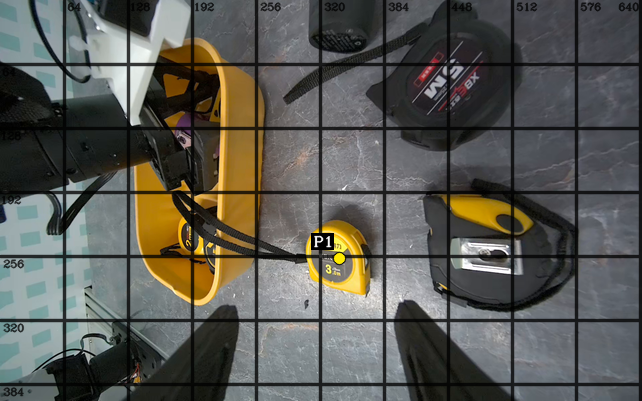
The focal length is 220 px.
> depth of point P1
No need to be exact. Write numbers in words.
Nineteen centimetres
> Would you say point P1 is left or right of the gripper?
Right
